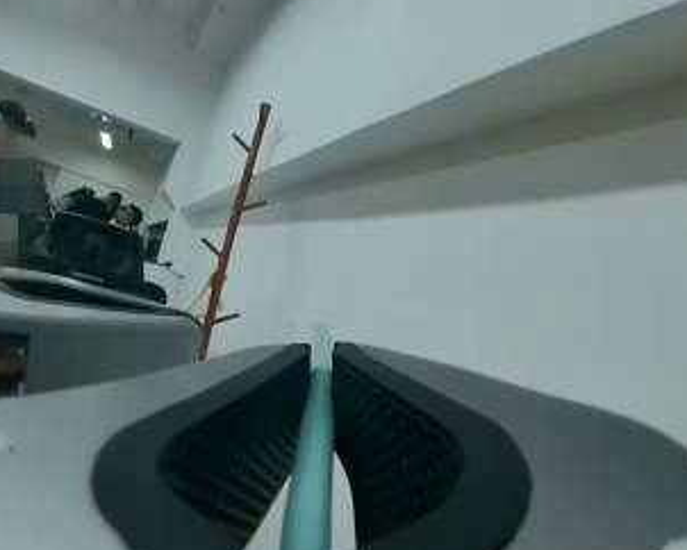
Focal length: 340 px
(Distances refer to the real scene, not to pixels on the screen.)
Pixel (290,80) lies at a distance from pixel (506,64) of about 99.0 cm.
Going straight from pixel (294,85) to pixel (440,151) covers 71.1 cm.
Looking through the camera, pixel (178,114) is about 285.4 cm away.
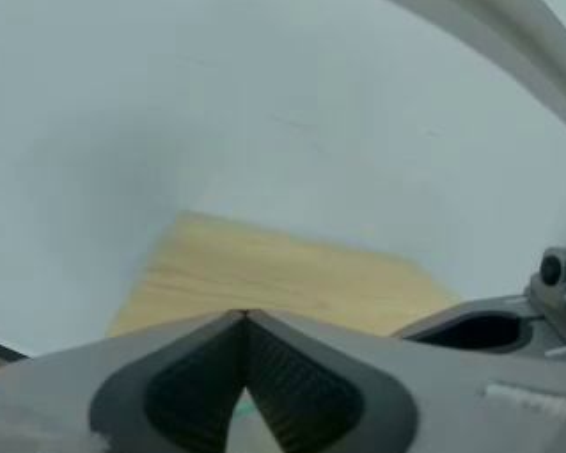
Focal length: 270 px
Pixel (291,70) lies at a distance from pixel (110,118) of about 38.2 cm.
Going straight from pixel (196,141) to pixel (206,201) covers 13.1 cm.
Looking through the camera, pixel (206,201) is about 54.9 cm away.
